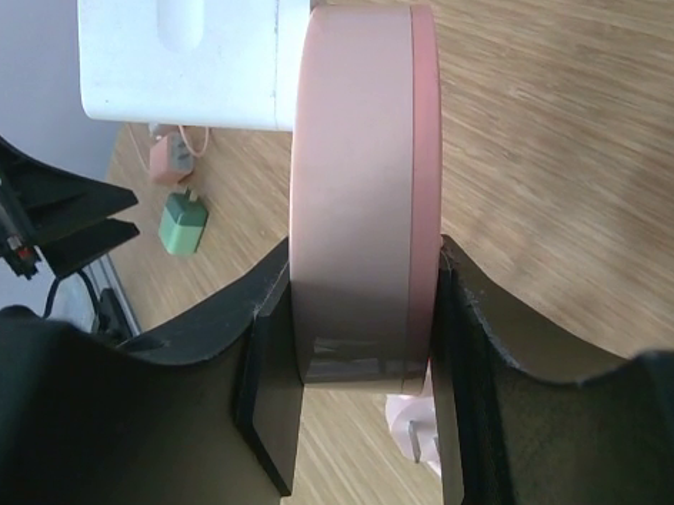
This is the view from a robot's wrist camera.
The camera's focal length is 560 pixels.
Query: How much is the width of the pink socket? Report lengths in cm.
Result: 2.8 cm
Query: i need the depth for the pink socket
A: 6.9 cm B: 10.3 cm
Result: B
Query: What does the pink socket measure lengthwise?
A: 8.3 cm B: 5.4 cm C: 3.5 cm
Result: A
